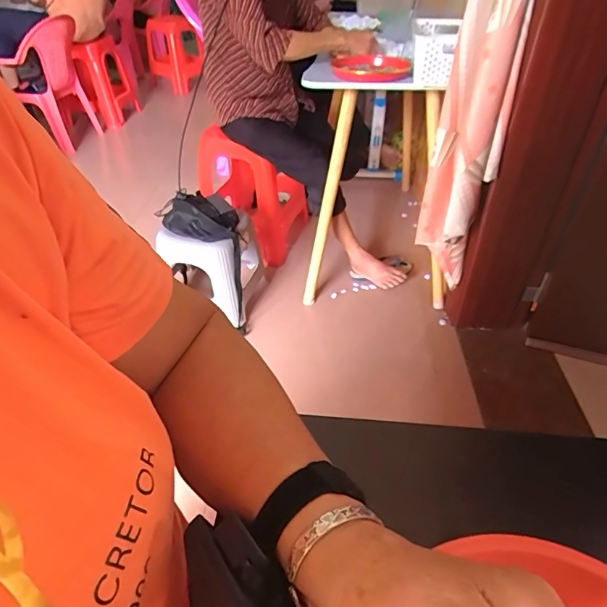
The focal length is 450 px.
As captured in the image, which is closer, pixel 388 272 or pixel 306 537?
pixel 306 537

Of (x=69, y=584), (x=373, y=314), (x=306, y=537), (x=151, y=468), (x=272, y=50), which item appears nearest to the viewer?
(x=69, y=584)

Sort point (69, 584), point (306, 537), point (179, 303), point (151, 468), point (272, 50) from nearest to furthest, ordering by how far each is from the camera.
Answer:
point (69, 584)
point (306, 537)
point (151, 468)
point (179, 303)
point (272, 50)

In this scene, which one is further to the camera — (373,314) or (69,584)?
(373,314)

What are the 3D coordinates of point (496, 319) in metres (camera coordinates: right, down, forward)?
(0.722, 0.058, 1.673)

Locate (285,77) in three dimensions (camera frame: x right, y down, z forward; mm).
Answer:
(-59, -728, 1438)

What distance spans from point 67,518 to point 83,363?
0.07 metres

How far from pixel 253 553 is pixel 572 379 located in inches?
57.92

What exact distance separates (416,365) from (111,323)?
4.444 ft

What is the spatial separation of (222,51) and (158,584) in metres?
1.41

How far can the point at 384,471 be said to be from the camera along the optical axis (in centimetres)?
33.5

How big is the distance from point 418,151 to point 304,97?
0.79 m

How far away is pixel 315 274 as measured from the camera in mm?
1534

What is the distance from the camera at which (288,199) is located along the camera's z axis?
78.58 inches

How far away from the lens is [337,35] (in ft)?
4.09

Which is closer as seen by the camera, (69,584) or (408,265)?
(69,584)

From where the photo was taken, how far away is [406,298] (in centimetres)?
161.8

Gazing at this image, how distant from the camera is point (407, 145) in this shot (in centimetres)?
229.8

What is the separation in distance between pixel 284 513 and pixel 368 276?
149.5cm

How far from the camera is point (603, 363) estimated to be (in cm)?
137.4

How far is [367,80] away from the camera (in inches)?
47.37

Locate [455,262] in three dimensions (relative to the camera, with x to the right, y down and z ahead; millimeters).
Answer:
(468, -126, 1379)

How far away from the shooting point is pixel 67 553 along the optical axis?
0.594ft
